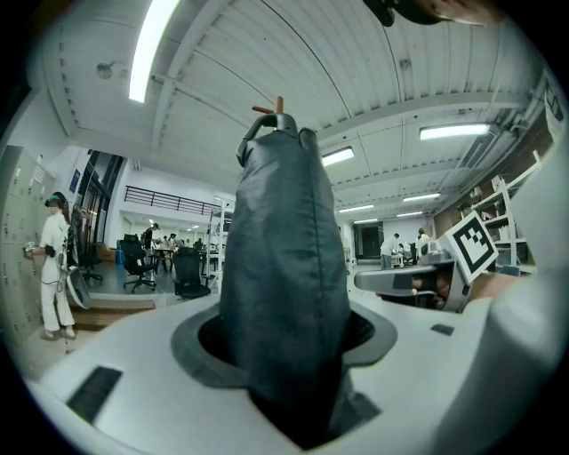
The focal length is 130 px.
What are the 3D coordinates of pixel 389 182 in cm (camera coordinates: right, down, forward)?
(287.7, -120.9, 305.5)

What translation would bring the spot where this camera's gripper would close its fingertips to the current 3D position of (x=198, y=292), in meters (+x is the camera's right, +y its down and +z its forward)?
(-1.326, 0.961, 1.602)

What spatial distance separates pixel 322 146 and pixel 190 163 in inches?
100.41

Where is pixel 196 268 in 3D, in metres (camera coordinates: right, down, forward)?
(-1.560, 0.744, 2.035)

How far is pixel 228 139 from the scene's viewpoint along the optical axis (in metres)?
1.807

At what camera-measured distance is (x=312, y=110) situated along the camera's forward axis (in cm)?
135.5

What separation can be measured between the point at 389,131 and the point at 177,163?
3.875 m

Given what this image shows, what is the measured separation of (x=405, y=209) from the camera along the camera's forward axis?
15.198 ft

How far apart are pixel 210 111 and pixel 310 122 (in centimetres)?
133.2

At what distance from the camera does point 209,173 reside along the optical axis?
2.614 meters

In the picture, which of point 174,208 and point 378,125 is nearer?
point 378,125

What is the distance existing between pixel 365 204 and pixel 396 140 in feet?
10.095

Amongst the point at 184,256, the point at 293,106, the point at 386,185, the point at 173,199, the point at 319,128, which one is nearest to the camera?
the point at 293,106

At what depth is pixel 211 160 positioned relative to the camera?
228.2 centimetres

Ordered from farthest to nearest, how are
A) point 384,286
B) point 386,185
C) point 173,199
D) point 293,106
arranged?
1. point 173,199
2. point 386,185
3. point 293,106
4. point 384,286

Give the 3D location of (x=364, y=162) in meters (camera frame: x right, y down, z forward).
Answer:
(1.612, -1.320, 2.367)

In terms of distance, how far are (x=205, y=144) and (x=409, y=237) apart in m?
7.903

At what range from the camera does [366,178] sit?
292.2 cm

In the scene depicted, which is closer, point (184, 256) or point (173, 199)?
point (184, 256)

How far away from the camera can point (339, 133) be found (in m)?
1.526

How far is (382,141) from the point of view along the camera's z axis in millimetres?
1732

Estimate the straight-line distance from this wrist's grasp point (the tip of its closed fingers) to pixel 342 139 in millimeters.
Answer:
2419

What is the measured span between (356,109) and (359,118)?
12.1 centimetres

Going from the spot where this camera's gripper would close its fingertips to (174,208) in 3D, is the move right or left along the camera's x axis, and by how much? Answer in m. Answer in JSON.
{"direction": "left", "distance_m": 5.347}

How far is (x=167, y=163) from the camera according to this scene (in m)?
2.079

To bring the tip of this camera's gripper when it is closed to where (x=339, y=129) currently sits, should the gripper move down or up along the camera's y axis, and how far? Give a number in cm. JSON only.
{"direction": "up", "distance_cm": 136.5}

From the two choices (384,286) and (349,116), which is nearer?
(384,286)
